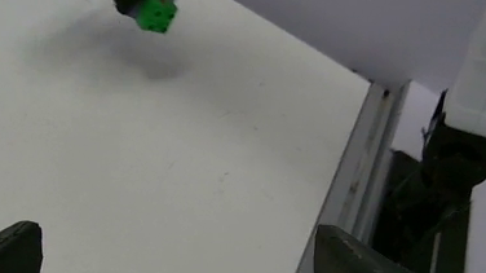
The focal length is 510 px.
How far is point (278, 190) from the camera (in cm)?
53.9
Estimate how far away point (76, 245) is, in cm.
42.0
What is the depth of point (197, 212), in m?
0.48
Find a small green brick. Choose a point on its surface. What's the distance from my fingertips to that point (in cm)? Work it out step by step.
Where the fingertips would meet: pixel (175, 233), depth ≈ 14.9 cm
Small green brick: pixel (155, 14), depth ≈ 51.4 cm
Forward = object depth − fingertip depth = 51.4 − 14.9 = 36.5 cm
Right of the fingertips ≈ -3.3 cm
Down from the fingertips ≈ -18.0 cm
Total distance = √(forward² + right² + down²) = √(36.5² + (-3.3)² + (-18.0)²) = 40.8 cm
